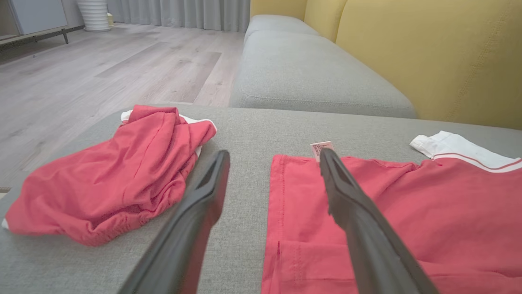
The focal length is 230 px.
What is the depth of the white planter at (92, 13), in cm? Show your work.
Physical size ~ 30.7 cm
Edges: (81, 17), (107, 9)
Size in pixels = sqrt((107 - 81)**2 + (17 - 9)**2) = 27 px
Depth = focal length * physical size / size in pixels = 230 * 30.7 / 27 = 261.5 cm
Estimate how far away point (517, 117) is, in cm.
63.2
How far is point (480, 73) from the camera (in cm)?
57.1
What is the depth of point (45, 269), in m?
0.18
